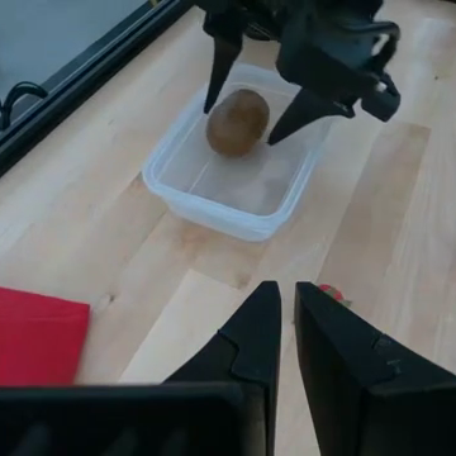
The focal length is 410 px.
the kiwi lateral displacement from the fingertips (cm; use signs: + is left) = +2.2
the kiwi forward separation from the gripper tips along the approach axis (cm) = 27.5
